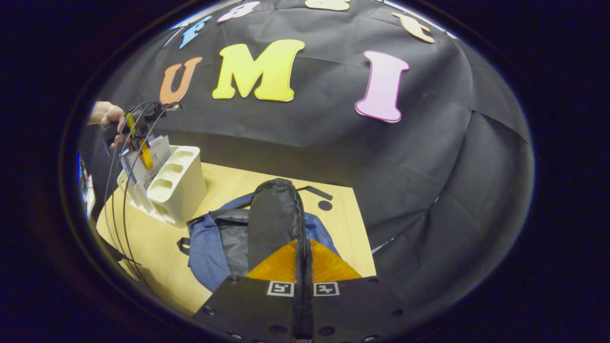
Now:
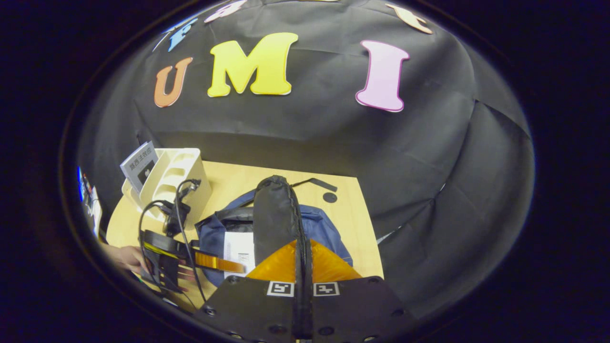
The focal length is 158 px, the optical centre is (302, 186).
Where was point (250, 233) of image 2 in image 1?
[244, 234]
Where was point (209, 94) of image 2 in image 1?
[214, 96]
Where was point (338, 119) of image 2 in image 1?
[337, 128]
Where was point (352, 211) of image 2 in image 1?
[346, 219]
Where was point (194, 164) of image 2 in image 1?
[192, 161]
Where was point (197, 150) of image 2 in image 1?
[197, 149]
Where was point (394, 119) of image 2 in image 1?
[391, 129]
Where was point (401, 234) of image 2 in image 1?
[395, 244]
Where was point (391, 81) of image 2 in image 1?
[390, 92]
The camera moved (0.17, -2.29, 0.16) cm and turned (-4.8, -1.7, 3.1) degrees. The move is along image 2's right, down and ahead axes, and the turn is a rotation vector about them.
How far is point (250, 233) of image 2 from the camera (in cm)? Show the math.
Match in image 1: (244, 234)
Lens distortion: too large to triangulate
Depth ≈ 41.0 cm
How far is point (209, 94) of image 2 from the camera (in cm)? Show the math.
Match in image 1: (214, 96)
Lens distortion: too large to triangulate
Depth ≈ 45.5 cm
